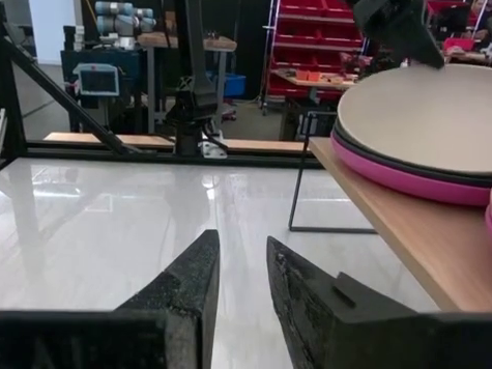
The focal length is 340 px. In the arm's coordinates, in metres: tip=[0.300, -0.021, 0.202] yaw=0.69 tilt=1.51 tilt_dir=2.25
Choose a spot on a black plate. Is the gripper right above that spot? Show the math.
Black plate: at (484, 181)
Going straight down, the gripper lands: below the image
Error right in the image ≈ 0.210 m
Error up in the image ≈ 0.146 m
Image right, in the arm's axes = (cos(yaw), sin(yaw)) = (cos(0.69), sin(0.69)) = (0.771, 0.637)
Image up, in the arm's axes = (-sin(yaw), cos(yaw)) = (-0.637, 0.771)
Move = error right × image right + error up × image up = 0.210 × (0.771, 0.637) + 0.146 × (-0.637, 0.771) = (0.069, 0.246) m
Goal = tip + move = (0.300, -0.021) + (0.069, 0.246) = (0.369, 0.225) m
Distance to move = √(0.069² + 0.246²) = 0.255 m
Lined up (within 0.02 m)? 0.255 ≥ 0.02, so no
